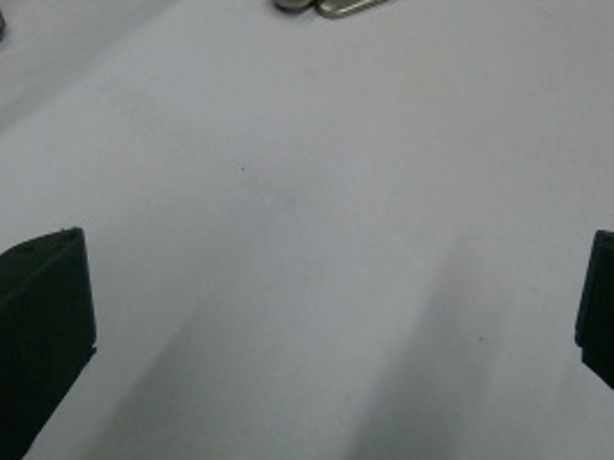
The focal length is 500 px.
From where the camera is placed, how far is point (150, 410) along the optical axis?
10.8 centimetres

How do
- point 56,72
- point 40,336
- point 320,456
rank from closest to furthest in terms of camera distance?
point 40,336 → point 320,456 → point 56,72

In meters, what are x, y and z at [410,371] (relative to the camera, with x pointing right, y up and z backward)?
(0.025, -0.034, -0.122)

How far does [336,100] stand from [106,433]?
121 mm

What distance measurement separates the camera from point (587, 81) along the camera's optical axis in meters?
0.198

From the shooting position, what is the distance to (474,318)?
0.132 meters

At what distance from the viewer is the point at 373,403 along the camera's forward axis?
0.116m

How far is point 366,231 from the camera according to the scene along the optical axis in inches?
5.59

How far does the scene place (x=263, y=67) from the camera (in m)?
0.173

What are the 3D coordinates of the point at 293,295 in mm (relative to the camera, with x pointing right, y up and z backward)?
(-4, -17, -128)

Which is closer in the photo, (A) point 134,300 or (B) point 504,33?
(A) point 134,300

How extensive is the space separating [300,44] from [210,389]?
0.128 meters

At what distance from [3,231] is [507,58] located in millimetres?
187

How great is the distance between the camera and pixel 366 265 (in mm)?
136

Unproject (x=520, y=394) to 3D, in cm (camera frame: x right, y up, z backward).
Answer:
(5.2, -4.0, -12.3)

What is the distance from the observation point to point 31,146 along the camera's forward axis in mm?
140

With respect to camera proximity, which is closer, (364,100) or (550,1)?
(364,100)

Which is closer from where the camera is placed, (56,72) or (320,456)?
(320,456)

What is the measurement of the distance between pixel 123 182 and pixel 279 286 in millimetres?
53

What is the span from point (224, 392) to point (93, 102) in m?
0.099

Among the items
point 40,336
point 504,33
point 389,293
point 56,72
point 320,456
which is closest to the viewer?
point 40,336

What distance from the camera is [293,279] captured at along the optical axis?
0.130 meters
